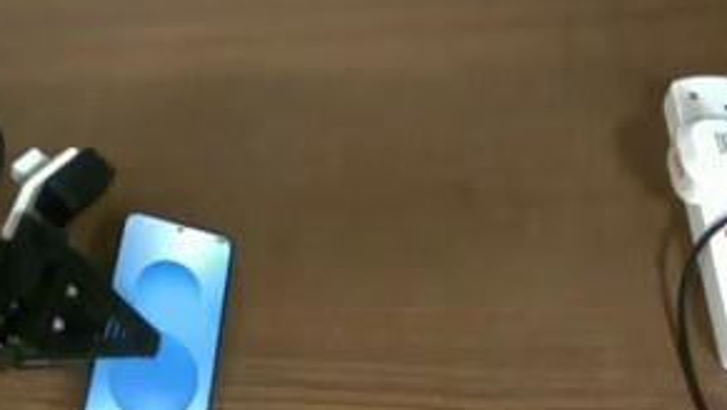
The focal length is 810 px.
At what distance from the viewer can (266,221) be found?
0.568 metres

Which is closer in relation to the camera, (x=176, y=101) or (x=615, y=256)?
(x=615, y=256)

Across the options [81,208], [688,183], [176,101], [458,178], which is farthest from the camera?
[176,101]

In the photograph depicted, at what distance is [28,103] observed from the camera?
63.4cm

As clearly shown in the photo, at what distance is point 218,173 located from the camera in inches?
23.26

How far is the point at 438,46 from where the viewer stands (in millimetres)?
647

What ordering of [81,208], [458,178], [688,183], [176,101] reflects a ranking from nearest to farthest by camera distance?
[81,208]
[688,183]
[458,178]
[176,101]

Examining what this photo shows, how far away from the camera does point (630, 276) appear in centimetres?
53.6

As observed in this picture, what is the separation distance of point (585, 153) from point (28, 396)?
0.412 meters

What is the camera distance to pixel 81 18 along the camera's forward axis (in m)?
0.681

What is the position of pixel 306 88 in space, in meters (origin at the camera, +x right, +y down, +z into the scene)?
(-0.046, -0.091, 0.630)

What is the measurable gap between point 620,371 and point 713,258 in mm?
91

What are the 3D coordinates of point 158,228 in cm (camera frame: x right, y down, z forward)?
(-13.4, 1.5, 51.8)

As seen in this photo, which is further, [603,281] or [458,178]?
[458,178]

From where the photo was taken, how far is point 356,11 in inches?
26.42

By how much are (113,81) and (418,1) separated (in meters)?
0.258

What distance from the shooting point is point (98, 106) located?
629mm

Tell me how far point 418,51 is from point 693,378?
30.8 centimetres

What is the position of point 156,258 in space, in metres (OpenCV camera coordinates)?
(-0.133, 0.034, 0.509)

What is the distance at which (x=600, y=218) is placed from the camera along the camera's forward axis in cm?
55.9

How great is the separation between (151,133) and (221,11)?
0.441 ft

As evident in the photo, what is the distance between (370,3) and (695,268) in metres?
0.323
